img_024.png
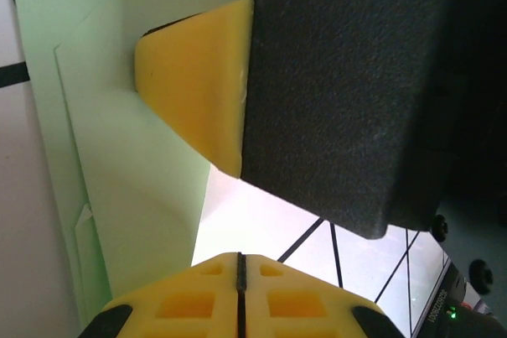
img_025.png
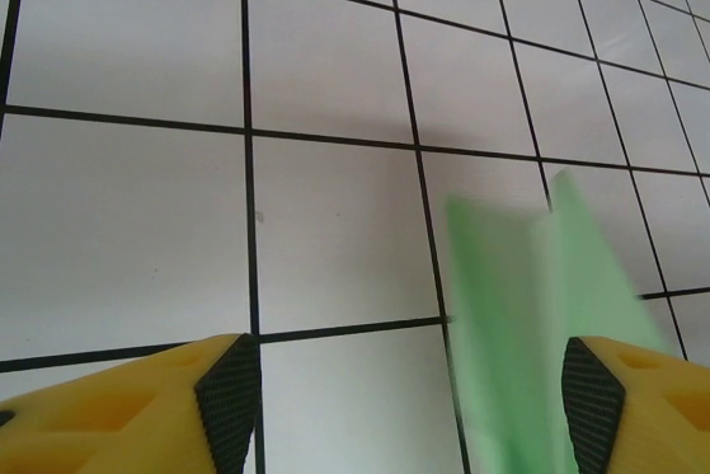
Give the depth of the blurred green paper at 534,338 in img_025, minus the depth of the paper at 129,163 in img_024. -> 203 mm.
